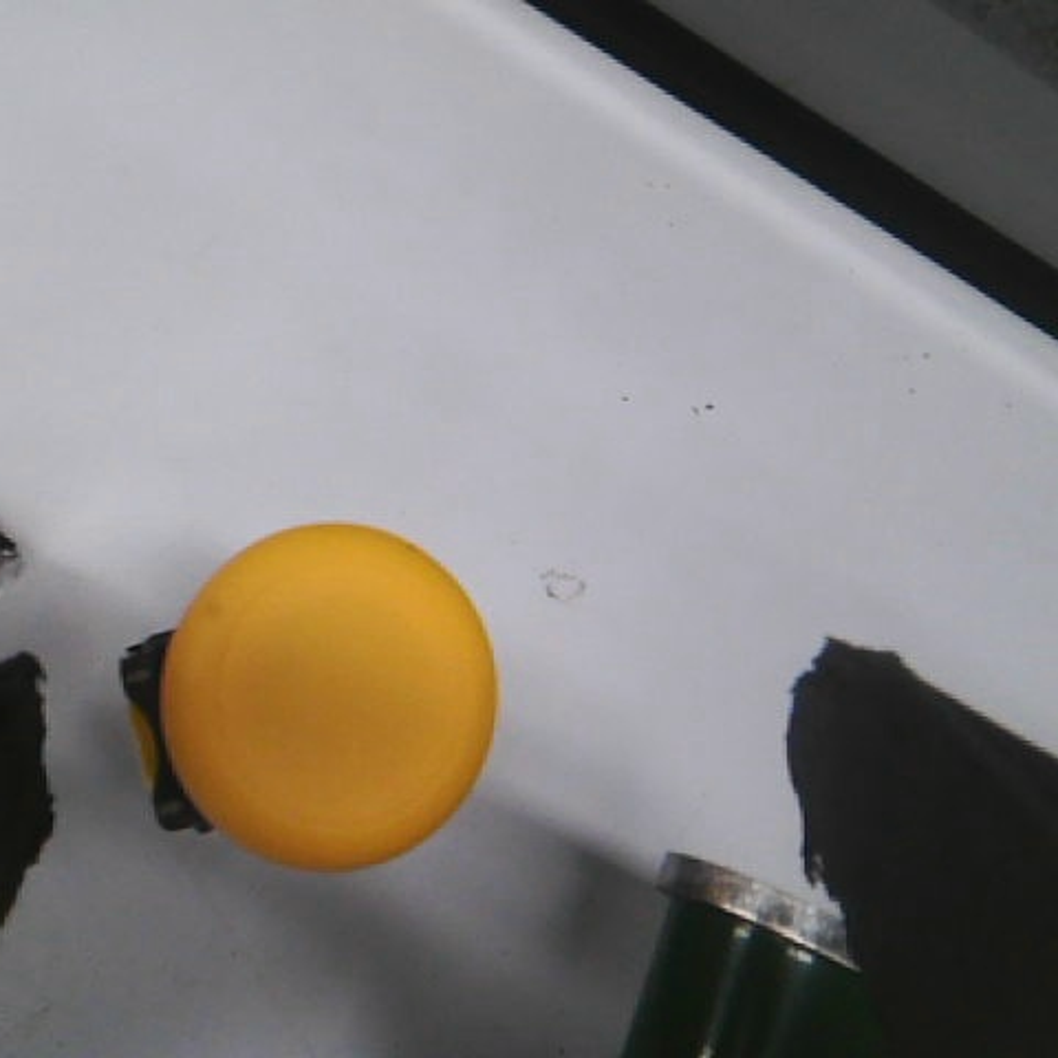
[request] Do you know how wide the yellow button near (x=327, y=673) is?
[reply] About 38 millimeters
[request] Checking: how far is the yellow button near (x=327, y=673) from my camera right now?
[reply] About 122 millimeters
